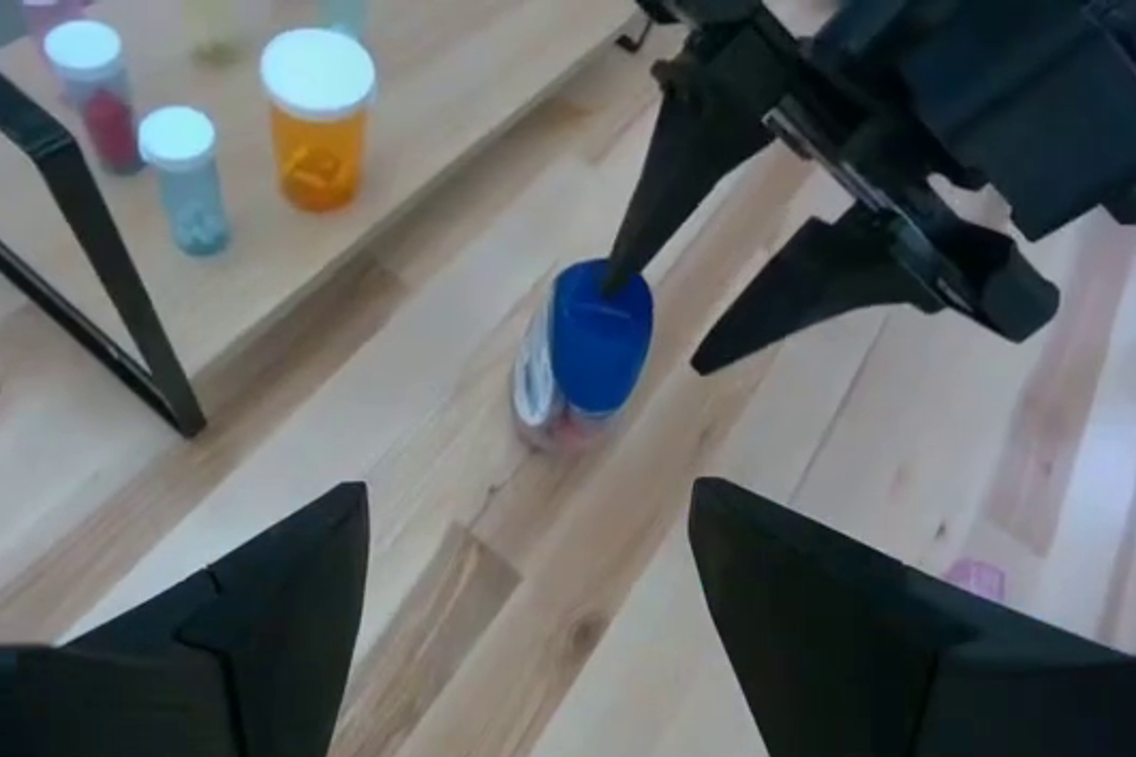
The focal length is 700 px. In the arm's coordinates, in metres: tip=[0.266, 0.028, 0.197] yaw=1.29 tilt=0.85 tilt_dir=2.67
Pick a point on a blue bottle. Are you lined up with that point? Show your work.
Blue bottle: at (587, 351)
Spot straight below the gripper: (384, 659)
Gap right in the picture ≈ 0.064 m
Gap up in the picture ≈ 0.107 m
Picture right, in the arm's axes = (cos(yaw), sin(yaw)) = (cos(1.29), sin(1.29)) = (0.277, 0.961)
Picture up, in the arm's axes = (-sin(yaw), cos(yaw)) = (-0.961, 0.277)
Move = gap right × picture right + gap up × picture up = 0.064 × (0.277, 0.961) + 0.107 × (-0.961, 0.277) = (-0.085, 0.091) m
Goal = tip + move = (0.266, 0.028) + (-0.085, 0.091) = (0.181, 0.119) m
Distance to move = √((-0.085)² + 0.091²) = 0.125 m
Lined up (within 0.02 m)? 0.125 ≥ 0.02, so no
